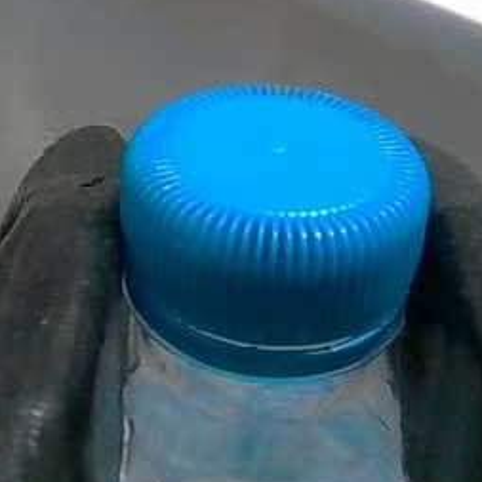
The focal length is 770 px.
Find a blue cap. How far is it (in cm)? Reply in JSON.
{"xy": [273, 202], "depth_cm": 6.7}
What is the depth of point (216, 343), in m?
0.069
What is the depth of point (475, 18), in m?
0.136
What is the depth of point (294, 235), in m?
0.065
